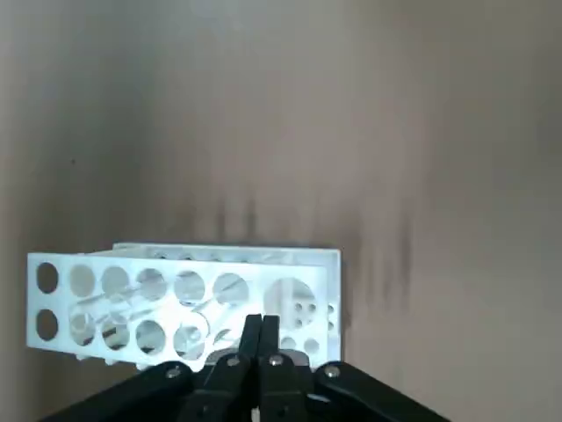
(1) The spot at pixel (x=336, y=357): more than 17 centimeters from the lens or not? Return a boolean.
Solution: True
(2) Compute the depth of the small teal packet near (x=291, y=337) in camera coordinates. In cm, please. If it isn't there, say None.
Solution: None
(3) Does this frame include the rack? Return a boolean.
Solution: True
